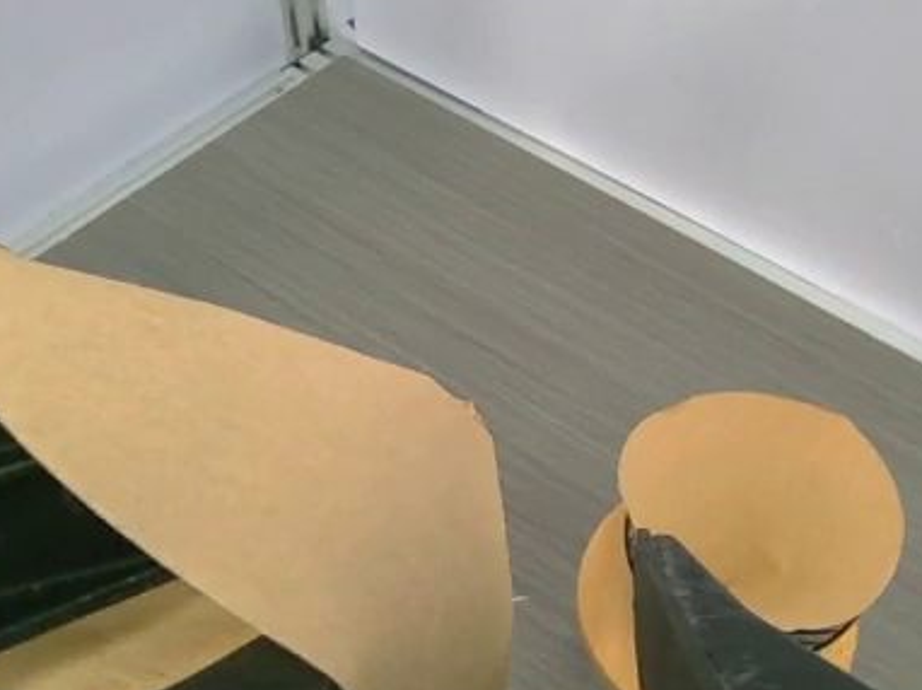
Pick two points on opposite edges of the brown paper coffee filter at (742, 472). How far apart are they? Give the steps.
Physical size ≈ 10.2 cm
Endpoints: (661, 411), (886, 581)
Size in the image = √((886 - 661)² + (581 - 411)²) = 282 px
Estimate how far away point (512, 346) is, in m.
0.66
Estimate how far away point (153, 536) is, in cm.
9.7
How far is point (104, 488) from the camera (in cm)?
9.7
